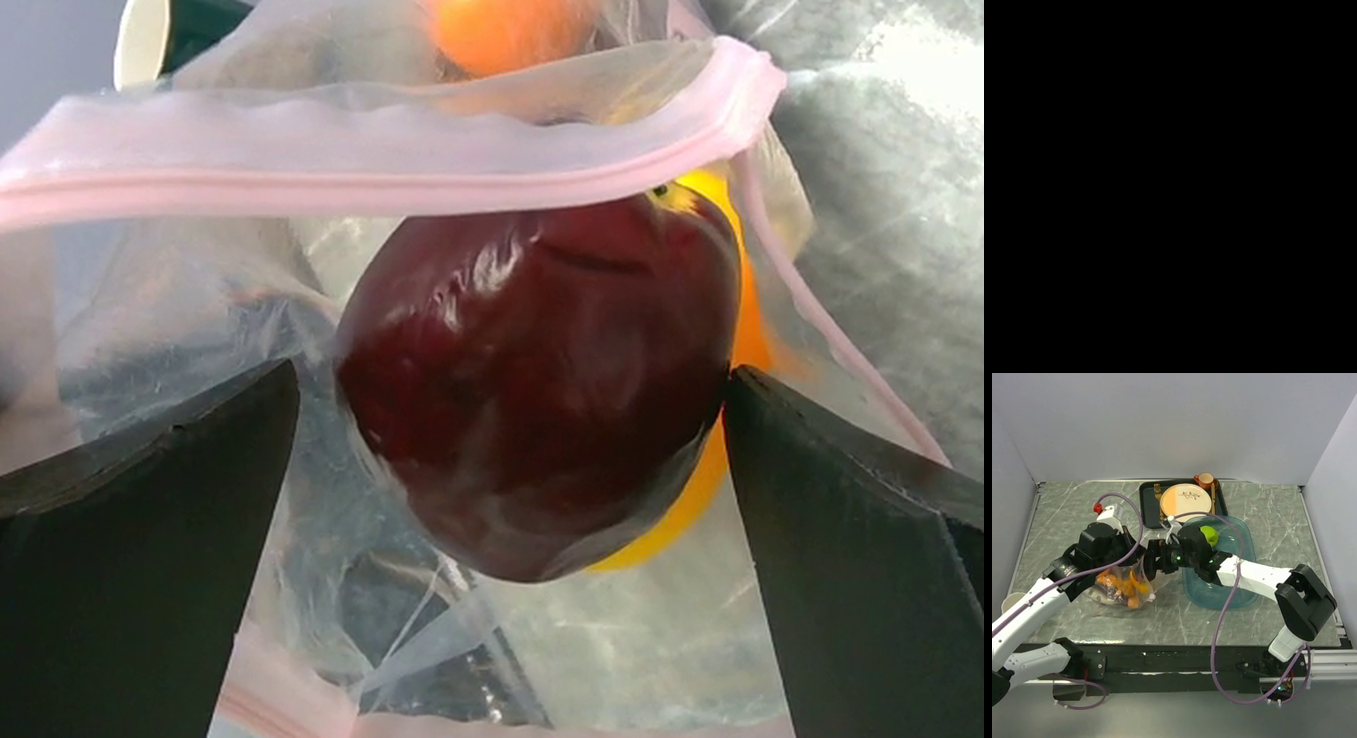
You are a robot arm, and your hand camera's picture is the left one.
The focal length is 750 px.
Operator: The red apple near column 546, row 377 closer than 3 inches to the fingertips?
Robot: yes
